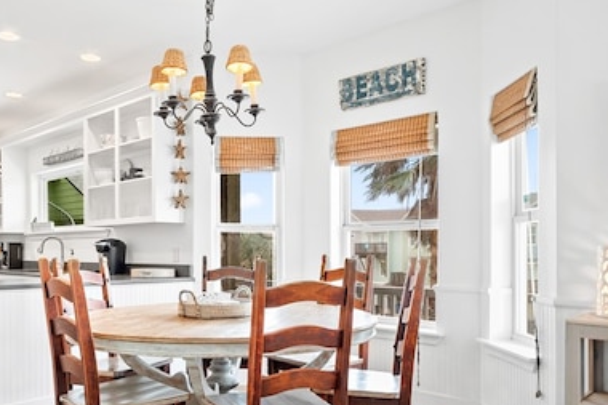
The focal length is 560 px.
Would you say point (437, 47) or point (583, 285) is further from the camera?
point (437, 47)

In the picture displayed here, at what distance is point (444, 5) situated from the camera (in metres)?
3.92

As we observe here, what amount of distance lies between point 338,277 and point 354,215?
1.11 metres

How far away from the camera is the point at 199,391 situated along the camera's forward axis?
95.8 inches

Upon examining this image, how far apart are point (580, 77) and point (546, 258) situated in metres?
0.86

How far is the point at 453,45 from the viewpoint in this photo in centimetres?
393

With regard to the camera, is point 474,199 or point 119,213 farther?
point 119,213

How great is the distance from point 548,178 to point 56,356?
2.47 metres

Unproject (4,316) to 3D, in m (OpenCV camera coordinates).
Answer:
(-1.85, 0.70, 3.27)

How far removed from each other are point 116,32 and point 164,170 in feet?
3.45

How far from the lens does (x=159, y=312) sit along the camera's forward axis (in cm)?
266

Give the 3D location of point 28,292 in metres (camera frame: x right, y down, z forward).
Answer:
(-1.76, 0.57, 3.40)

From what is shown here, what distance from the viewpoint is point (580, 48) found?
2.84 meters

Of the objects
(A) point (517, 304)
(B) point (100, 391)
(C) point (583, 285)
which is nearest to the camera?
(B) point (100, 391)

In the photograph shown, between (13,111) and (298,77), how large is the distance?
3463 millimetres

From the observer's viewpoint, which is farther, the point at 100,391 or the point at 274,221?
the point at 274,221

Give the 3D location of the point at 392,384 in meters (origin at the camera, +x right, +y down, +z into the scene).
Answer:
(0.39, 0.82, 2.55)

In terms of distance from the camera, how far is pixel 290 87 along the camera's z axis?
4613 mm

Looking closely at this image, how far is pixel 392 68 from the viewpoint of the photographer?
4186mm

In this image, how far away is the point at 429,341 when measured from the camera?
3.87 metres

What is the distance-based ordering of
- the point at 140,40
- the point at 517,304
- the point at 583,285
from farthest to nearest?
the point at 140,40, the point at 517,304, the point at 583,285

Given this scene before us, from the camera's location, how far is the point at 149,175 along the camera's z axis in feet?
15.2

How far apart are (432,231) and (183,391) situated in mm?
2272
